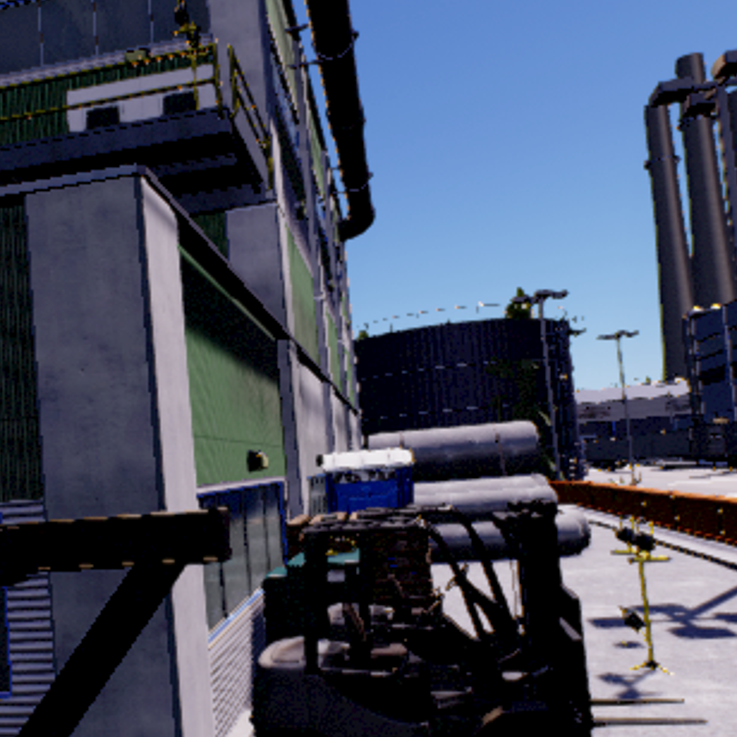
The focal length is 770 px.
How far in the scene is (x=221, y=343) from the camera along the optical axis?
29.9 ft

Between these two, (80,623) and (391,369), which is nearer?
(80,623)

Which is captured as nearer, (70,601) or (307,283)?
(70,601)

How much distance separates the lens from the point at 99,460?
18.2 feet

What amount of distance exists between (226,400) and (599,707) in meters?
5.22

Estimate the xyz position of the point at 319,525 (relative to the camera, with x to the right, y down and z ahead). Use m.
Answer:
(-0.48, 1.45, 6.94)

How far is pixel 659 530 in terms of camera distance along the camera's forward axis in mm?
23721

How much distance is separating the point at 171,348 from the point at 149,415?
77cm

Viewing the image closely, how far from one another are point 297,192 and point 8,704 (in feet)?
53.6

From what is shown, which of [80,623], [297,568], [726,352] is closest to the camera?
[80,623]

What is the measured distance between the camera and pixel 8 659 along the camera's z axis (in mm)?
5635

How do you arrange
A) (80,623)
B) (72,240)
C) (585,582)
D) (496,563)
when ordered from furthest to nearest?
1. (496,563)
2. (585,582)
3. (72,240)
4. (80,623)

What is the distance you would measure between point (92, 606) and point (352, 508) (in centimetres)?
905

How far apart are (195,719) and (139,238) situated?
3763 mm

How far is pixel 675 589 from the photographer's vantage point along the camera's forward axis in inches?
584

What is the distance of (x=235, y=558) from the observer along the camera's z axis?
362 inches

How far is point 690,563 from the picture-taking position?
1790 cm

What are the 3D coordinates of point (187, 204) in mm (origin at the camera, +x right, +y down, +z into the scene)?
(-3395, -2989, 14013)

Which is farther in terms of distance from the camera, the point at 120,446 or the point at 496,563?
the point at 496,563

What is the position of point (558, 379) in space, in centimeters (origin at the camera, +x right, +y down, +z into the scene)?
(1336, 107, 5967)

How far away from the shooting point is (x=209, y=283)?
8809mm

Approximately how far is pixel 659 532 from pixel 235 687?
17847 millimetres

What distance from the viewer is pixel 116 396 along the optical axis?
5.59 meters
